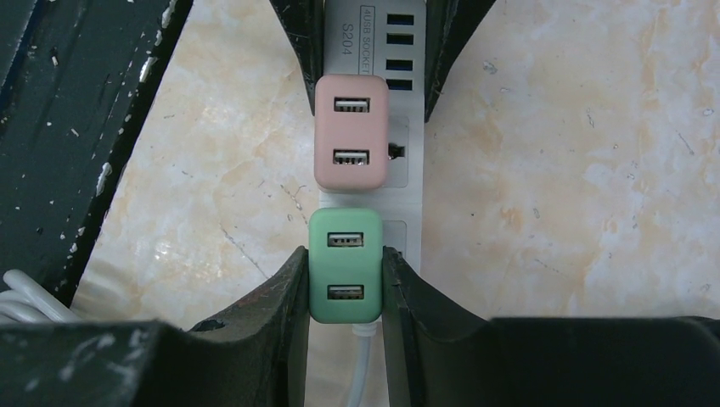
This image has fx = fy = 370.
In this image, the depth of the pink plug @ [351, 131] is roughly twelve centimetres.
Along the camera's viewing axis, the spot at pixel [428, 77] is sixteen centimetres out.
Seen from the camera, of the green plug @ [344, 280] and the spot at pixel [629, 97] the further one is the spot at pixel [629, 97].
